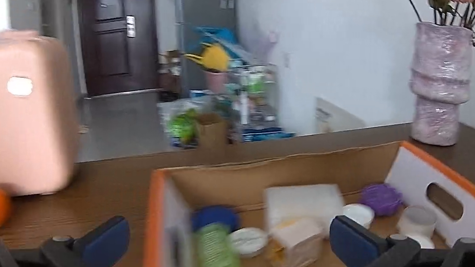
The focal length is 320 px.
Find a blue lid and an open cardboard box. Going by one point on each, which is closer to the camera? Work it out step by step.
Blue lid: at (216, 218), depth ≈ 35.3 cm
Open cardboard box: at (462, 192), depth ≈ 28.8 cm
Comparison: 28.8 < 35.3
Closer: open cardboard box
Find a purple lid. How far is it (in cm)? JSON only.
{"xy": [382, 199], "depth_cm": 36.1}
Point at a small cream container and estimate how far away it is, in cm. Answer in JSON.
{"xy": [417, 222], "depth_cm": 30.6}
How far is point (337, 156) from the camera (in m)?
0.39
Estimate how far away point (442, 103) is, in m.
0.53
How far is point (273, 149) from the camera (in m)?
0.58
